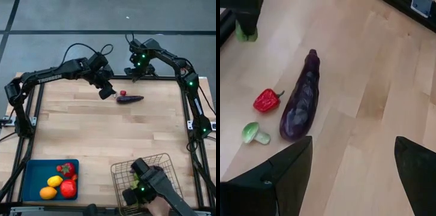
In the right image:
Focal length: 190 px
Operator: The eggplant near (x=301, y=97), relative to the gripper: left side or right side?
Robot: left
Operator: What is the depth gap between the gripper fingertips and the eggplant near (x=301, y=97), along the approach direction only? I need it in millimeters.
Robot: around 166 mm
